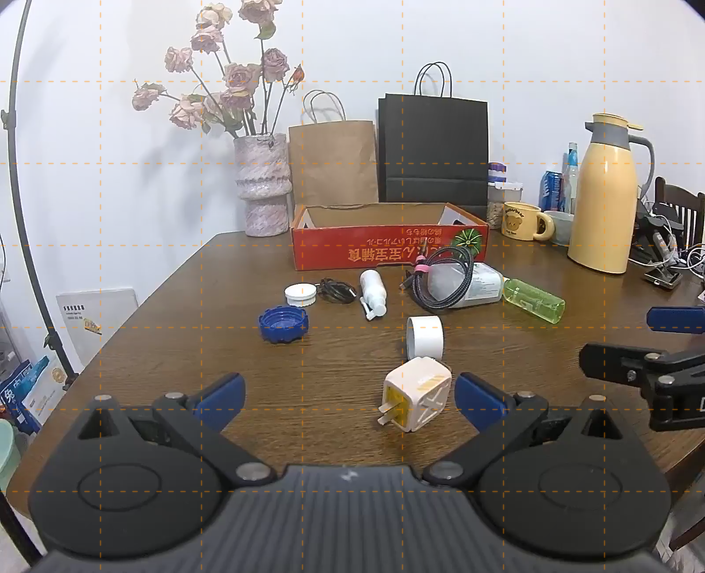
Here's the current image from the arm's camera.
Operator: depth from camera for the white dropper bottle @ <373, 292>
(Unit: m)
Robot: 0.399 m
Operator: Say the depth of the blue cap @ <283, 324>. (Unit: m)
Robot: 0.359 m
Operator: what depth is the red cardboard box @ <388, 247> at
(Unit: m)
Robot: 0.528 m
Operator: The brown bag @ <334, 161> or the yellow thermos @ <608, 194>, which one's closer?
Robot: the yellow thermos
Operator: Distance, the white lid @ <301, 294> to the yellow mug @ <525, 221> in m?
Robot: 0.570 m
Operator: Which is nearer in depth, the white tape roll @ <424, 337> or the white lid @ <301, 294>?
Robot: the white tape roll
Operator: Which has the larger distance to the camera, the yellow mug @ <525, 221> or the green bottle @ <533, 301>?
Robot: the yellow mug
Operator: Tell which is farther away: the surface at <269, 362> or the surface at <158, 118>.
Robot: the surface at <158, 118>
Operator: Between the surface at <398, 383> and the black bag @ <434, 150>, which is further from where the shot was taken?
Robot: the black bag @ <434, 150>
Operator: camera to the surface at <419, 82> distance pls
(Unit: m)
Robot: 0.718 m
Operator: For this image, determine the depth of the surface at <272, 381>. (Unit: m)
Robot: 0.291 m
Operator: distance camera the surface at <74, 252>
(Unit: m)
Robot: 0.836 m
